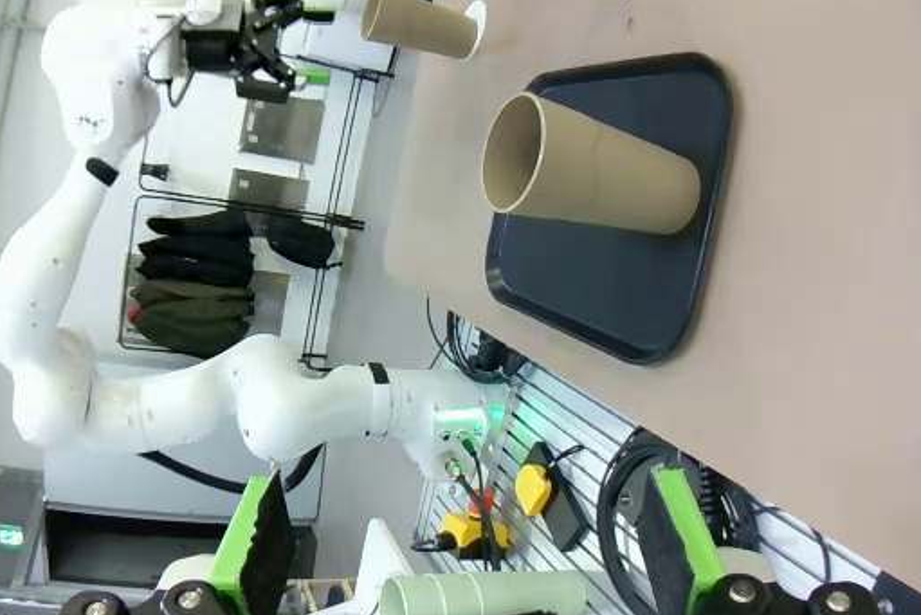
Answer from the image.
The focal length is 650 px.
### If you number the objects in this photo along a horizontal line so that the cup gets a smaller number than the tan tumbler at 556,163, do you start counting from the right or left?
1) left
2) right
1) left

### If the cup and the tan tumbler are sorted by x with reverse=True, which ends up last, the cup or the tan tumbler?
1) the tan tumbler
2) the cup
2) the cup

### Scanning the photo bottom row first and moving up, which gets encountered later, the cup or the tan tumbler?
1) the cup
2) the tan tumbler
1) the cup

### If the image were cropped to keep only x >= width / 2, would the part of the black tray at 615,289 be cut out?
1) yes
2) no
2) no

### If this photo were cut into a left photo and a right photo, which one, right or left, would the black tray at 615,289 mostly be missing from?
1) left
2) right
1) left

